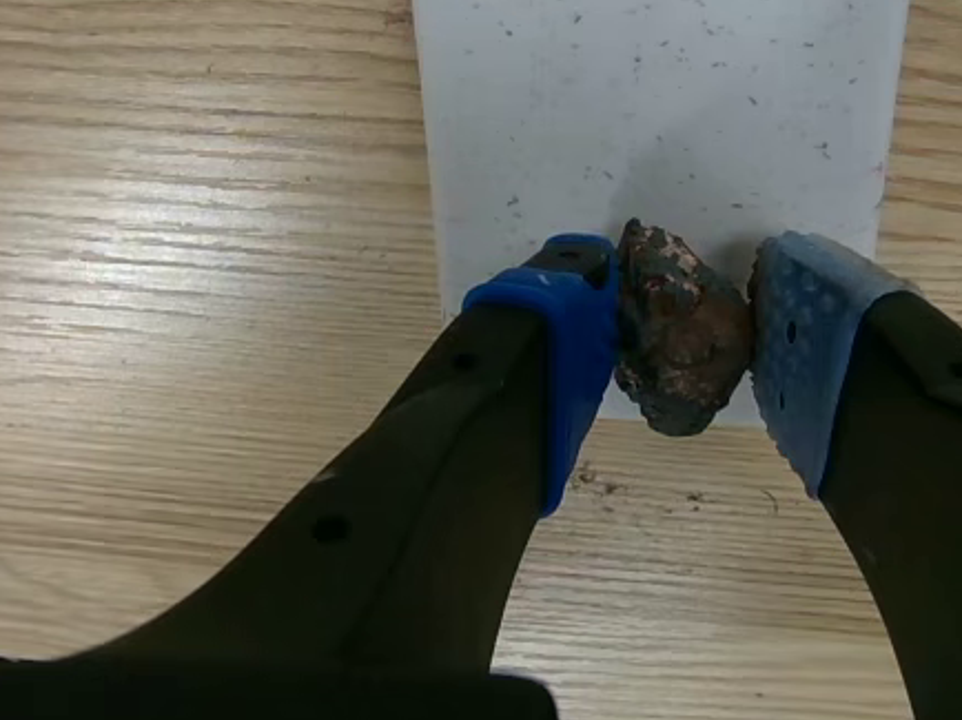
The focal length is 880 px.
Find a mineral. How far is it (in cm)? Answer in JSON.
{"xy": [672, 322], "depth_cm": 12.9}
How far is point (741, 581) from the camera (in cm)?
16.1
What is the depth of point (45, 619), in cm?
19.0
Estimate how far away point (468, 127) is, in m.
0.113
